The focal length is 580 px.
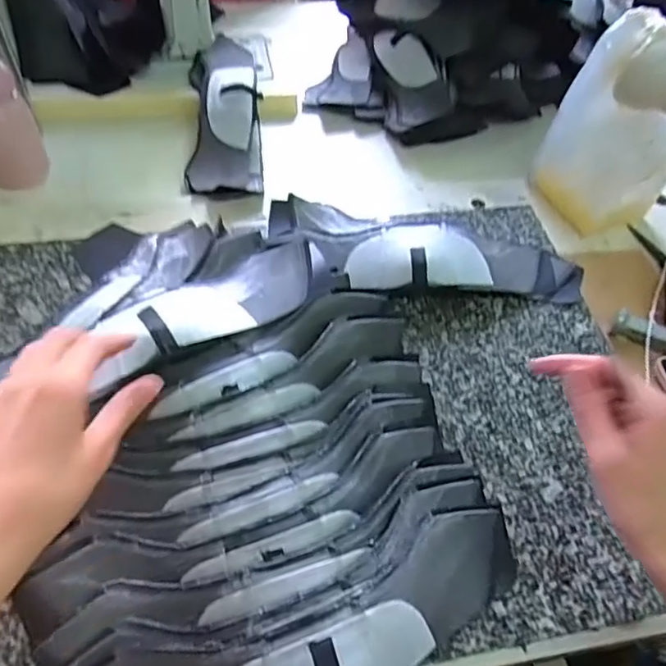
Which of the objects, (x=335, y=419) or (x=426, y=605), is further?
(x=335, y=419)

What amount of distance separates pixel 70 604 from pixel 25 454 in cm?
15.8

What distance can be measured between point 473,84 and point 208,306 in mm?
548

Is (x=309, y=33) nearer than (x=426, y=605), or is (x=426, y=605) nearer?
(x=426, y=605)

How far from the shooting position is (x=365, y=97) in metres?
0.844

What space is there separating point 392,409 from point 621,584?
0.217 m

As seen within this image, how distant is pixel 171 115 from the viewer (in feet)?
2.622

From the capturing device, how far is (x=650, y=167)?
0.627 m

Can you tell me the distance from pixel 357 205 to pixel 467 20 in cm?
29.0

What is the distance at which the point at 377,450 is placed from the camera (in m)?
0.462

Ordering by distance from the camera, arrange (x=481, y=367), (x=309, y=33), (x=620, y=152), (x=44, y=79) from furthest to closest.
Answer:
(x=309, y=33) → (x=44, y=79) → (x=620, y=152) → (x=481, y=367)

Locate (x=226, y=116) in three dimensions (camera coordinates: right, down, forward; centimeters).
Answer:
(-13.8, -28.2, 75.7)

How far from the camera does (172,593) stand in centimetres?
39.0

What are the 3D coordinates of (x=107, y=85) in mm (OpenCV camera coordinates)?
(-314, -345, 813)

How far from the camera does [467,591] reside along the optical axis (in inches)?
17.02

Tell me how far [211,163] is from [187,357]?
375 millimetres

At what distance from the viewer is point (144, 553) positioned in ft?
1.318

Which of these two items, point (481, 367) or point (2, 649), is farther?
point (481, 367)

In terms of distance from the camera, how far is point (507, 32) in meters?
0.793

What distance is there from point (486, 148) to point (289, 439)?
575mm

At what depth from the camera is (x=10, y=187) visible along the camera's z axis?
70.7cm

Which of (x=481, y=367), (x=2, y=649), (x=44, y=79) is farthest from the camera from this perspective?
(x=44, y=79)

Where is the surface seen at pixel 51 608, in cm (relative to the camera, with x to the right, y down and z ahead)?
(-19.2, 18.7, 39.7)
